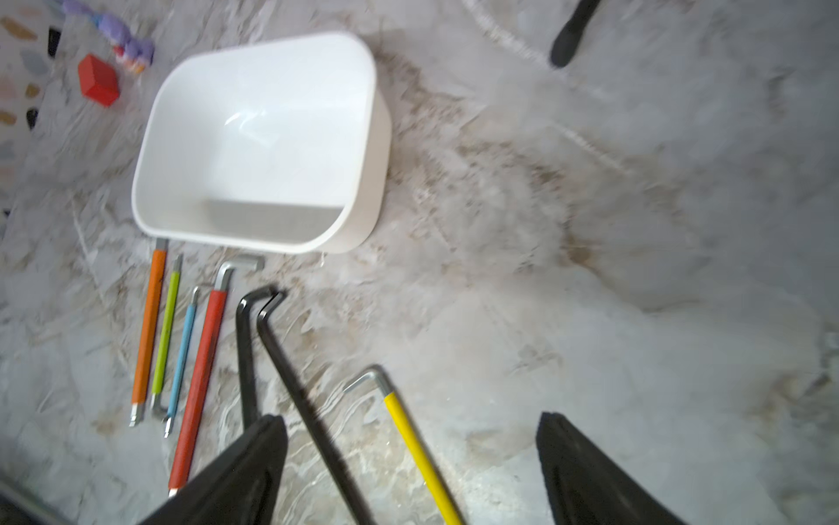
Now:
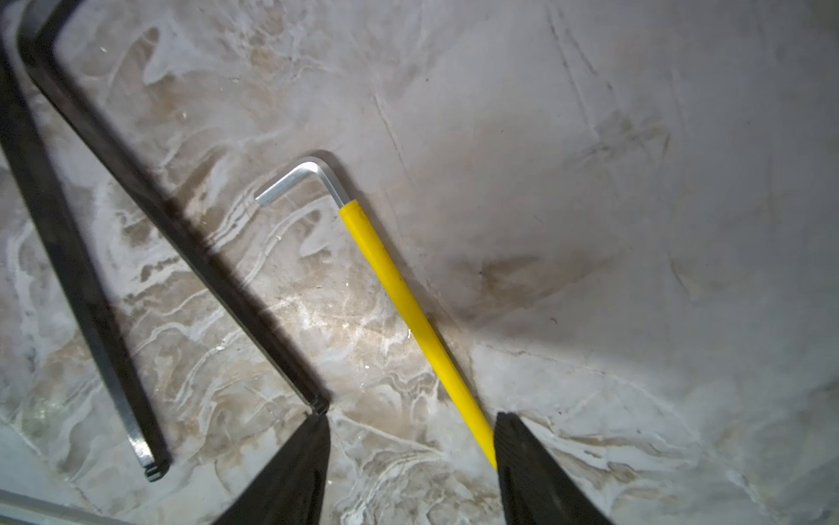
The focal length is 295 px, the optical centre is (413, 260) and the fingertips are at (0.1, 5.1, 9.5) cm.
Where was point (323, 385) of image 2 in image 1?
[371, 518]
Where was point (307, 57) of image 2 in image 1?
[372, 321]
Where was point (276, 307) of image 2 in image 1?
[348, 456]
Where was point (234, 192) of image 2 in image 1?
[333, 385]
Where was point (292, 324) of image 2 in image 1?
[356, 469]
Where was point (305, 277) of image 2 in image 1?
[365, 437]
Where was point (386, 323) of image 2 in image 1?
[410, 472]
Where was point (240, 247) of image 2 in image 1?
[333, 416]
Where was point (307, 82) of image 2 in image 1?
[371, 331]
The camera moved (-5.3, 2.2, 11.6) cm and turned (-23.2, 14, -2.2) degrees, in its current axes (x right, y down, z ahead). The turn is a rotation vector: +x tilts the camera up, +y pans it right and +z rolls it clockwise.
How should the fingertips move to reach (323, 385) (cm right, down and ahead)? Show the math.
Match in image 1: (371, 518)
Lens distortion: small, but non-square pixels can throw off triangulation
Estimated depth ~ 15.2 cm
Right of the camera ~ -4.6 cm
Down from the camera ~ 6.0 cm
Offset = (right, down, depth) - fingertips = (-4.6, 6.0, 15.2) - (0.1, 5.1, 9.5) = (-4.7, 0.9, 5.7) cm
Between the fingers? no
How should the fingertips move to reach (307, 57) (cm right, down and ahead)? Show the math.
Match in image 1: (372, 321)
Lens distortion: small, but non-square pixels can throw off triangulation
Estimated depth ~ 12.0 cm
Right of the camera ~ -4.3 cm
Down from the camera ~ -7.7 cm
Offset = (right, down, depth) - fingertips = (-4.3, -7.7, 12.0) - (0.1, 5.1, 9.5) = (-4.4, -12.8, 2.5) cm
Between the fingers? no
